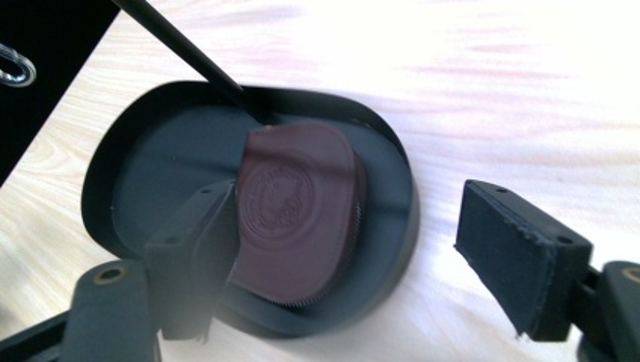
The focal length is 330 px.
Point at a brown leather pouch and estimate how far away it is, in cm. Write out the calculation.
Location: (301, 177)
Opposite edges: (295, 305), (304, 123)
Span in the image = √((304 − 295)² + (305 − 123)²) = 182 px
Actual span ≈ 10.6 cm
Depth = focal length × actual span ÷ span in the image = 330 × 10.6 ÷ 182 = 19.2 cm
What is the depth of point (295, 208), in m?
0.189
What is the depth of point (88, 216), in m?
0.276
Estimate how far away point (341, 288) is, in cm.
19.1
